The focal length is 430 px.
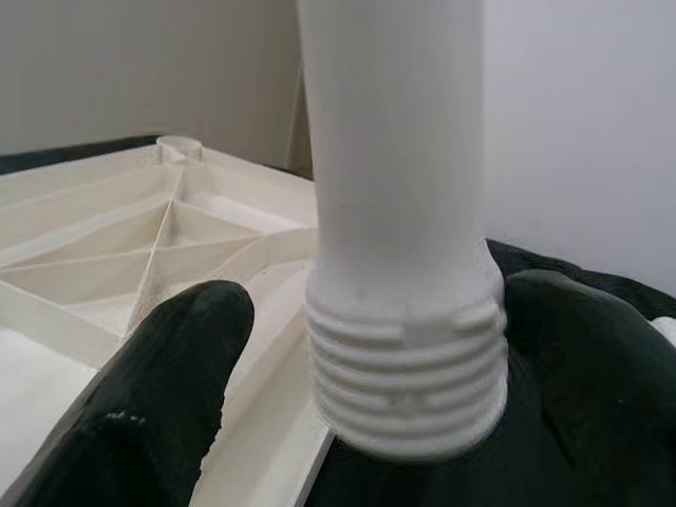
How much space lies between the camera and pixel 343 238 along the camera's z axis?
7.9cm

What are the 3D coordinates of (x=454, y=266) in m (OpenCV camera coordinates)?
(0.021, 0.004, 0.077)

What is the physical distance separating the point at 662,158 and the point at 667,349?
18.67 inches

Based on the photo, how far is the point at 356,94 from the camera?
0.072 meters

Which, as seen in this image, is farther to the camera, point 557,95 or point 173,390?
point 557,95

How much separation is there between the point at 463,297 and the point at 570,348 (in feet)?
0.063

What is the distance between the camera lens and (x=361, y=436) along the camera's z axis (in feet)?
0.262

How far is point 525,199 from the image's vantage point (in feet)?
1.601

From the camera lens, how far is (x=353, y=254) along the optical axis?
78 millimetres

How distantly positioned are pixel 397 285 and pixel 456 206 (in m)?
0.018

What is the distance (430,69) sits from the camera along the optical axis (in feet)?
0.225

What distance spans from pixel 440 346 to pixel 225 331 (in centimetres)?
4.0

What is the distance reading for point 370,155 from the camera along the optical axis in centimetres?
7.1

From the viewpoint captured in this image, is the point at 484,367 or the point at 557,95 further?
the point at 557,95

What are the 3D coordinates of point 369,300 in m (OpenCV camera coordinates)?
(0.006, 0.010, 0.076)

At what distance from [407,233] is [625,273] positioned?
500mm

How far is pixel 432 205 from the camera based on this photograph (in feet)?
0.243

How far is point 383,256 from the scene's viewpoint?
7.6 centimetres

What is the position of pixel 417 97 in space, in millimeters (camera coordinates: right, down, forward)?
(13, -24, 70)

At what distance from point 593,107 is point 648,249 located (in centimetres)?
16.4

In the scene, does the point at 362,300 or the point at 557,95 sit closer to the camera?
the point at 362,300
